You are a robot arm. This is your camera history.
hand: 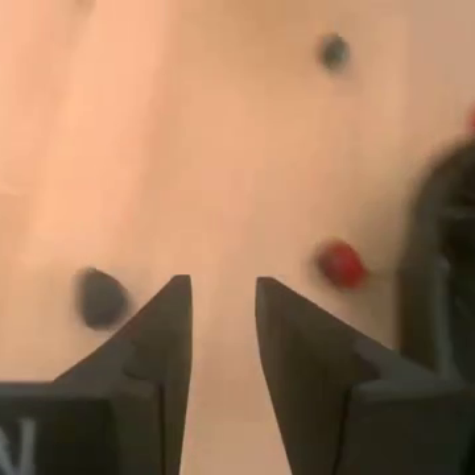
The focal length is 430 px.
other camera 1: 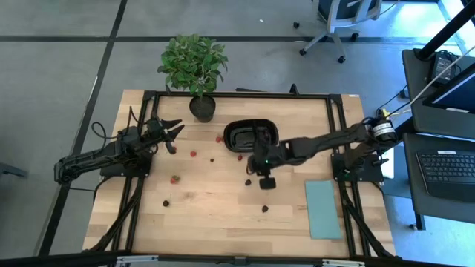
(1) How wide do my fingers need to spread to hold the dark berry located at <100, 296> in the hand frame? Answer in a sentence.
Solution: The span of the dark berry located at <100, 296> in the hand frame from edge to edge is 2.5 centimetres.
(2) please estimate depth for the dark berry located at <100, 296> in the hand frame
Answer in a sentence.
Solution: The camera is separated from the dark berry located at <100, 296> in the hand frame by 19.8 centimetres.
